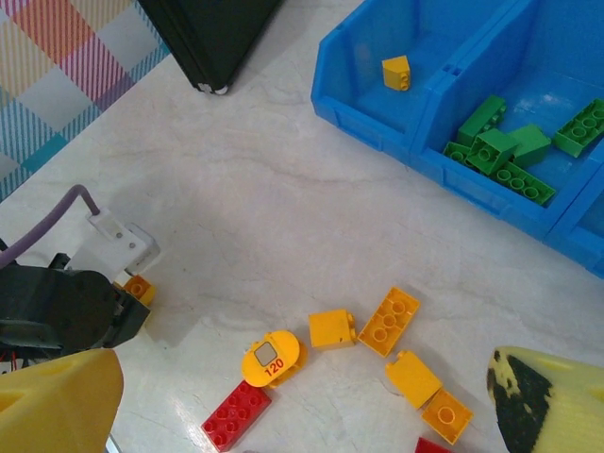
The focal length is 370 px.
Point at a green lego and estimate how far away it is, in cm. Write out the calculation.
Position in the image: (487, 115)
Edge pixels: (461, 143), (503, 100)
Size in the image = √((503 - 461)² + (143 - 100)²) = 60 px
Real size ≈ 7.0 cm
Distance from the camera = focal length · real size / size in the image = 370 · 7.0 / 60 = 43.2 cm
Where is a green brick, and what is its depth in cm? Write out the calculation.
Position in the image: (531, 151)
Edge pixels: (523, 126), (536, 163)
Size in the image = √((536 - 523)² + (163 - 126)²) = 39 px
Real size ≈ 4.2 cm
Distance from the camera = focal length · real size / size in the image = 370 · 4.2 / 39 = 39.8 cm
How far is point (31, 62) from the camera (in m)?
0.61
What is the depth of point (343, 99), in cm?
49.7
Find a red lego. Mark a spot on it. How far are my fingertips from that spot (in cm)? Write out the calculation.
Where the fingertips would meet: at (303, 367), depth ≈ 9.3 cm
Red lego: at (248, 401), depth ≈ 35.6 cm
Ahead = object depth - fingertip depth = 35.6 - 9.3 = 26.3 cm
Right of the fingertips ≈ -4.9 cm
Down from the fingertips ≈ 13.3 cm
Distance = √(ahead² + right² + down²) = √(26.3² + (-4.9)² + 13.3²) = 29.9 cm
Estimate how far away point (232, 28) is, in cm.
56.0
